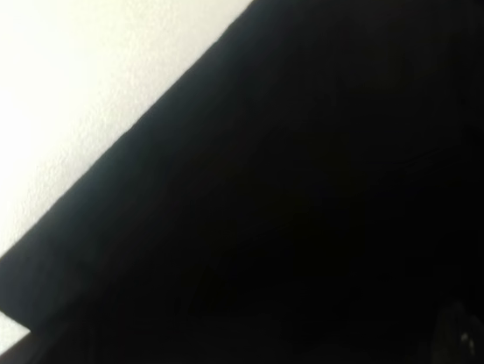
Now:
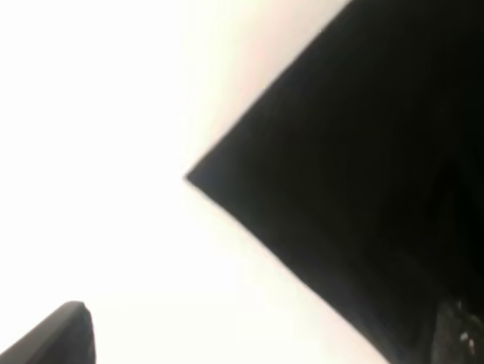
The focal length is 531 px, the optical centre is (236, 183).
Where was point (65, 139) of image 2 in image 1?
out of view
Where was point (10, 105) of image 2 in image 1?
out of view
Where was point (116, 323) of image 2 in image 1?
out of view
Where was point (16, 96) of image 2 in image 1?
out of view
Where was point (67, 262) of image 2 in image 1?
out of view
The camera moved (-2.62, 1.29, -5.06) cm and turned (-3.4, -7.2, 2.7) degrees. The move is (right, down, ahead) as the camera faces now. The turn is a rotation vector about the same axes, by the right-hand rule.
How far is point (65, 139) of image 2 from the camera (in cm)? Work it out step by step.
Match in image 1: out of view, so can't triangulate
Estimated depth: about 19.0 cm
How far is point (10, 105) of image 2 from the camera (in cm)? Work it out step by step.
Match in image 1: out of view, so can't triangulate
Estimated depth: about 18.6 cm
